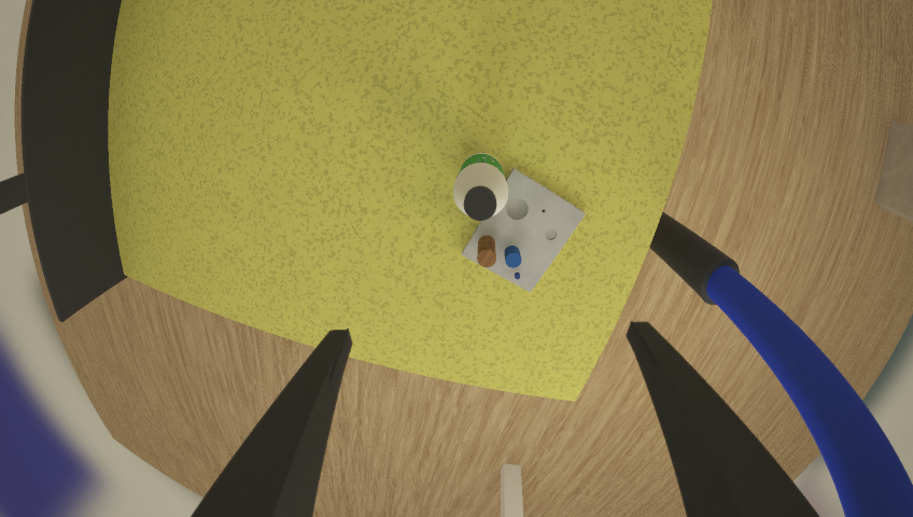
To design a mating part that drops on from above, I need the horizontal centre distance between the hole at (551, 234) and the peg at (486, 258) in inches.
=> 3.7
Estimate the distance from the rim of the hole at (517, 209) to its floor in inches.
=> 0.4
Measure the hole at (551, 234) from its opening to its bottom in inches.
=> 0.2
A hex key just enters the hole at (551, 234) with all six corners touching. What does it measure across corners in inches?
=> 0.7
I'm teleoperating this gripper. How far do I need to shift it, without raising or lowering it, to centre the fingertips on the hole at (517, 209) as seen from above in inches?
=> 2.7
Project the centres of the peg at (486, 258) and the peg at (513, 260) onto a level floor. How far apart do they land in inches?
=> 1.6
